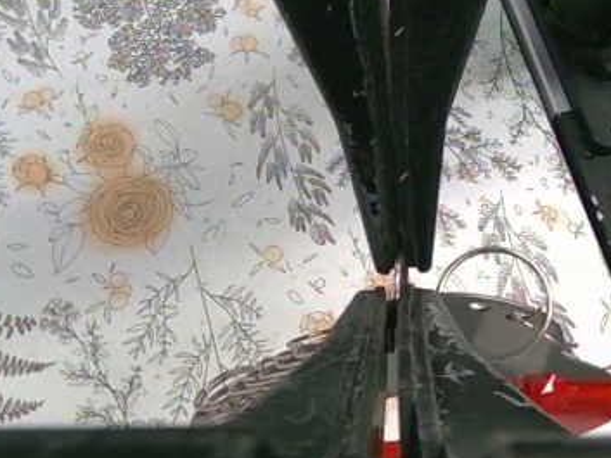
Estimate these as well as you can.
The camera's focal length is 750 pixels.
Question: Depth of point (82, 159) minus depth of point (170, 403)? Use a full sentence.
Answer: The distance from the camera to point (82, 159) exceeds that to point (170, 403) by 56 mm.

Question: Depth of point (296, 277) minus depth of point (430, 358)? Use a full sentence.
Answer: The distance from the camera to point (296, 277) exceeds that to point (430, 358) by 277 mm.

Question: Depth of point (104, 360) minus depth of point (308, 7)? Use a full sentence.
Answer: The distance from the camera to point (104, 360) exceeds that to point (308, 7) by 255 mm.

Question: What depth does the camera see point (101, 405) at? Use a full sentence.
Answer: Measured from the camera, point (101, 405) is 354 mm away.

